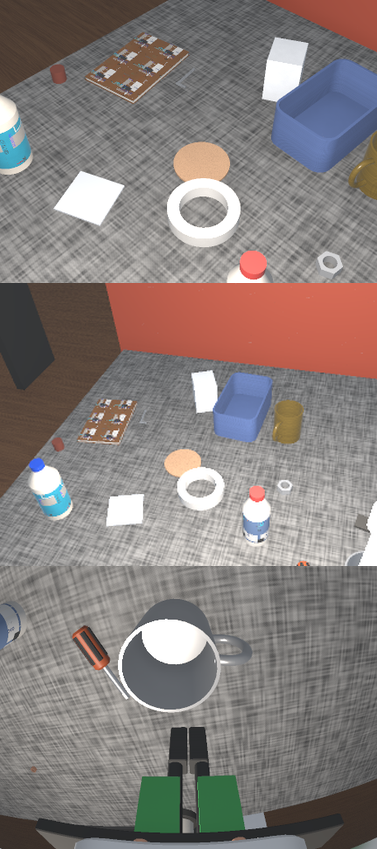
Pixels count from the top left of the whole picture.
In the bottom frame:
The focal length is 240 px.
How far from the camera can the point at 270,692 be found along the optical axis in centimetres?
32.2

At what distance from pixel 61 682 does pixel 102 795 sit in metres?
0.274

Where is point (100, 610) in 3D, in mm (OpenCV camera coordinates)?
(-105, -115, 254)

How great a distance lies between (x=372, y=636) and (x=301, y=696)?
0.149m

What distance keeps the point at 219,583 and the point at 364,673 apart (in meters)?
0.266

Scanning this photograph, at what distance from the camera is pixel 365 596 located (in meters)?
0.233

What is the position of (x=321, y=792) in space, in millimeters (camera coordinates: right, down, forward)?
(316, 207, 482)

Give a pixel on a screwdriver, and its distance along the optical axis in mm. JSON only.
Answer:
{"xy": [96, 654], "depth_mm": 262}

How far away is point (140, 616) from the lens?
0.260 m

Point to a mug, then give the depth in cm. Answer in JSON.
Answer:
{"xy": [175, 658], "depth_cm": 28.8}

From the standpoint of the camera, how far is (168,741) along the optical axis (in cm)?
37.3

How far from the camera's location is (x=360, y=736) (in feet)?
1.249

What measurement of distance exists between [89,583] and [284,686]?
11.37 inches

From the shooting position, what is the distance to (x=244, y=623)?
0.266m

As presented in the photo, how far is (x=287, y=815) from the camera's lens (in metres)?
1.949

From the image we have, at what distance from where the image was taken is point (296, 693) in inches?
12.71
